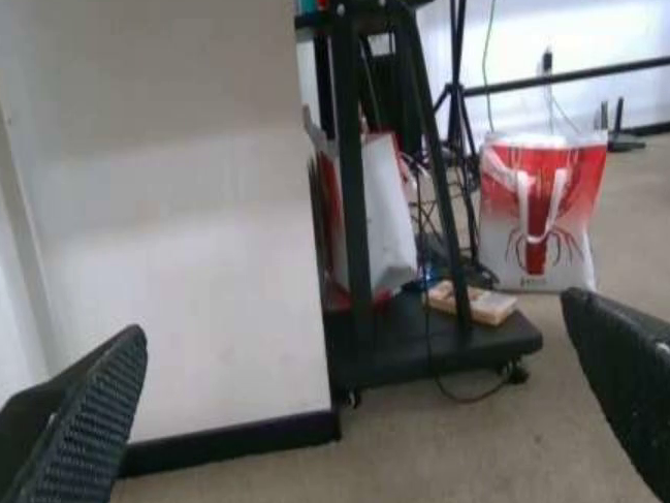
(1) If I'm looking through this camera, how far away is the surface at (507, 44)? I need it in mm.
Solution: 2967 millimeters.
(2) How far does the camera sit from the surface at (60, 229)? I need it in mm.
Solution: 797 millimeters.
(3) Please verify whether the lens is less than 470 millimeters from the surface at (395, 183). (yes/no)
Solution: No.
(4) Which is farther from the spot the photo was taken from, the surface at (640, 45) or the surface at (314, 499)?
Solution: The surface at (640, 45).
(5) how far away is the surface at (264, 52) from the camera in this shot
I need it in mm.
Solution: 786 millimeters.
(6) Quick one: depth of the surface at (468, 162)? I need it in mm.
Solution: 1818 millimeters.
(7) What's the length of the vector from the surface at (507, 44) to the surface at (264, 52)? I need it in mm.
Solution: 2528 millimeters.
(8) What's the spatial distance between the surface at (468, 162) and the surface at (395, 183)? I need it in mm.
Solution: 802 millimeters.
